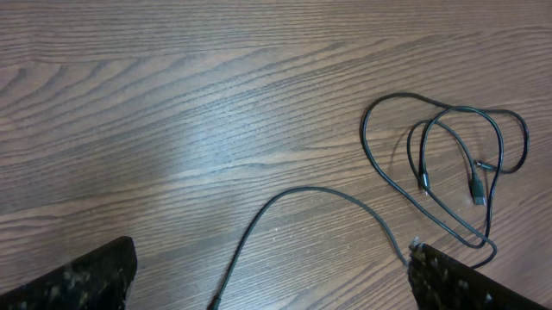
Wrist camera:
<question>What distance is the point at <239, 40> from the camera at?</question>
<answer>About 31.2 cm.</answer>
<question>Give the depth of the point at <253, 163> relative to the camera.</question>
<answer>About 31.1 cm.</answer>
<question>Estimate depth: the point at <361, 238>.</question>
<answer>About 35.3 cm.</answer>
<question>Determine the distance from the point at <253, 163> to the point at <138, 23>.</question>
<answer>About 18.3 cm.</answer>
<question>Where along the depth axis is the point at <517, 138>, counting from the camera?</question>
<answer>About 46.4 cm.</answer>
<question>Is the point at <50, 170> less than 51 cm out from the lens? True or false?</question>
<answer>True.</answer>
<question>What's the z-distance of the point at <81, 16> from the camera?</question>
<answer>About 26.2 cm.</answer>
